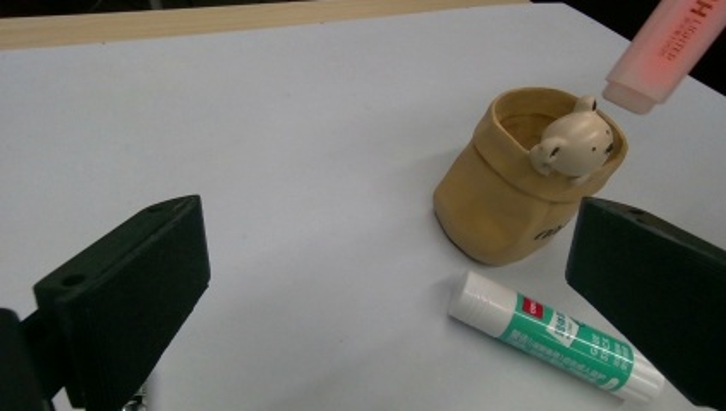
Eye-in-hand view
### Quick check: width of the glue stick at (521, 321) in cm? Tell me briefly.
Best guess: 2.4 centimetres.

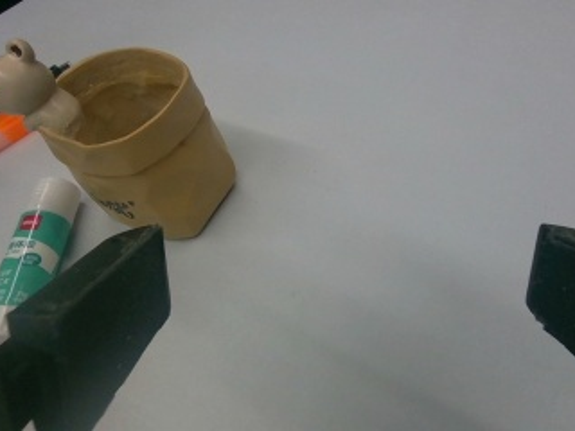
### Quick check: width of the tan cup in cm? Tell me briefly.
Best guess: 7.2 centimetres.

